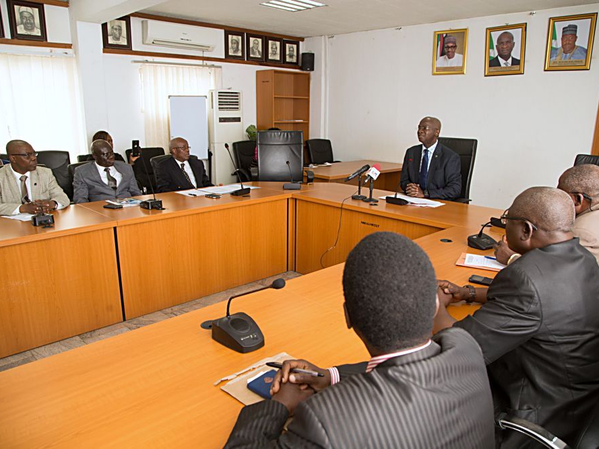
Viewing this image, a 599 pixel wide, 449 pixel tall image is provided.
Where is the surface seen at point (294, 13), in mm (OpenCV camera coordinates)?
(-68, -2730, 5764)

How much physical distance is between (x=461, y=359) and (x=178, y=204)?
3011 millimetres

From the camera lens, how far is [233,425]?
3.81ft

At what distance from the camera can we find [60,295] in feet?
9.36

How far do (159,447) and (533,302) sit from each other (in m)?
1.06

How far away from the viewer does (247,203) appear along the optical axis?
3.71 m

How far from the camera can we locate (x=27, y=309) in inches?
108

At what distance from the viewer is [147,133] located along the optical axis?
21.1 ft

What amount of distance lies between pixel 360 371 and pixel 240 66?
6.81 metres

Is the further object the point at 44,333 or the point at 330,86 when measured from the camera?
the point at 330,86

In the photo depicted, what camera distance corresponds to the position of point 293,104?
26.6 feet

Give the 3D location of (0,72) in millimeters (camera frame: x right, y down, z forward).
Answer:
(-3416, -1740, 5162)

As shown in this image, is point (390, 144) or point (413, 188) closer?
point (413, 188)

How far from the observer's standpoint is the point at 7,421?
1.17 meters

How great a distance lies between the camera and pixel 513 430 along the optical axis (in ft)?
4.43

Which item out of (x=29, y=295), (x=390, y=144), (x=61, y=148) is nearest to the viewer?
(x=29, y=295)

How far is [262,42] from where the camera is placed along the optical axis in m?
7.37

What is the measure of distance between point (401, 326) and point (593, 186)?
1.64m

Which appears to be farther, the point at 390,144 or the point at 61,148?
the point at 390,144

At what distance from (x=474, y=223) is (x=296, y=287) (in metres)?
1.61

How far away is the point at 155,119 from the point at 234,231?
3550mm

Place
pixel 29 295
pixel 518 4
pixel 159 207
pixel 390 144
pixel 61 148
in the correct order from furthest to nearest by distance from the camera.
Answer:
pixel 390 144
pixel 61 148
pixel 518 4
pixel 159 207
pixel 29 295

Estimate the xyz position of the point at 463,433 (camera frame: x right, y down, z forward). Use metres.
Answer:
(0.29, 0.37, 0.79)
